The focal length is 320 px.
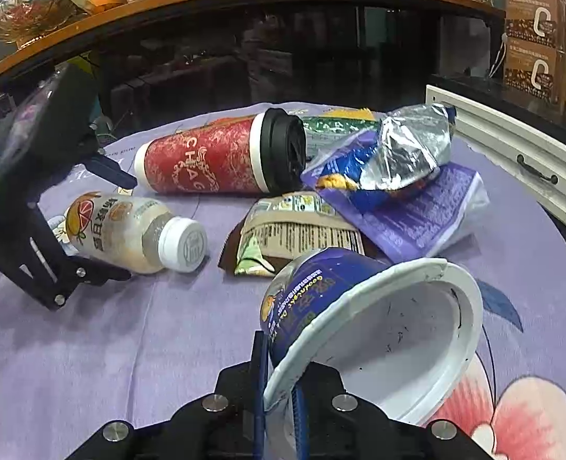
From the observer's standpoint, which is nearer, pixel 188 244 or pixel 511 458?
pixel 511 458

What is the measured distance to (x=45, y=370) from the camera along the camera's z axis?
174 millimetres

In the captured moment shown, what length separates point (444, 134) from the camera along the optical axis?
0.727ft

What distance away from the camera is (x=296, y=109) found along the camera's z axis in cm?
58.2

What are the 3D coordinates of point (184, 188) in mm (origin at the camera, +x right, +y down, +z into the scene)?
(-103, -45, 329)

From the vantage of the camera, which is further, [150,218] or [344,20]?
[344,20]

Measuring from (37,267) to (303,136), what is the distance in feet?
0.854

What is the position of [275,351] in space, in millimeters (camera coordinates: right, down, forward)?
(-3, 43, 110)

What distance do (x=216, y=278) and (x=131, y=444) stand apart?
0.183 metres

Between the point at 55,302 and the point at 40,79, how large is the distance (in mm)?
1069

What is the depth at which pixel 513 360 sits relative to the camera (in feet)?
0.498

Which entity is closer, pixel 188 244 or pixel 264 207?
pixel 188 244

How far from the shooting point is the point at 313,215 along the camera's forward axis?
26.1cm

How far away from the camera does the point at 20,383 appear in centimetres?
16.3

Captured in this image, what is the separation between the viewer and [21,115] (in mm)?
135

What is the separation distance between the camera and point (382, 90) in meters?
1.465

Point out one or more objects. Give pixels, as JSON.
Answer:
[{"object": "tub", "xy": [374, 327]}]

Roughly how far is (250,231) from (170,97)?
1484mm
